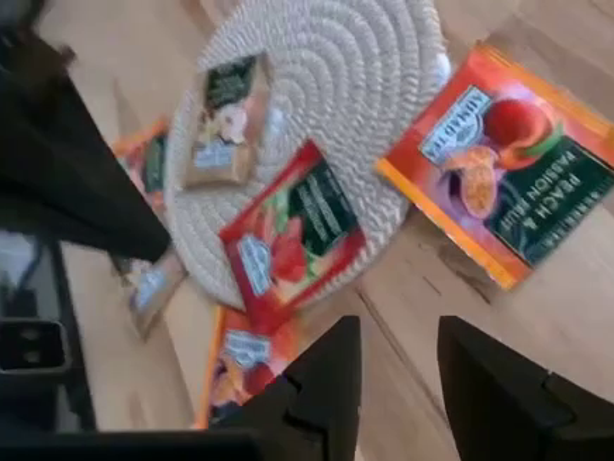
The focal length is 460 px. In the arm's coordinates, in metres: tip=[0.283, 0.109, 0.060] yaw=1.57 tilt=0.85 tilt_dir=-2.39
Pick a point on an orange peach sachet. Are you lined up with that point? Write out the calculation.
Orange peach sachet: pixel (517, 162)
Spot straight below the gripper: (511, 338)
Offset right in the image ≈ 0.008 m
Offset up in the image ≈ 0.063 m
Image right, in the arm's axes = (cos(yaw), sin(yaw)) = (cos(1.57), sin(1.57)) = (0.001, 1.000)
Image up, in the arm's axes = (-sin(yaw), cos(yaw)) = (-1.000, 0.001)
Move = offset right × image right + offset up × image up = 0.008 × (0.001, 1.000) + 0.063 × (-1.000, 0.001) = (-0.063, 0.008) m
Target = tip + move = (0.283, 0.109) + (-0.063, 0.008) = (0.220, 0.117) m
Distance to move = √((-0.063)² + 0.008²) = 0.064 m
Lined up (within 0.02 m)? 0.064 ≥ 0.02, so no
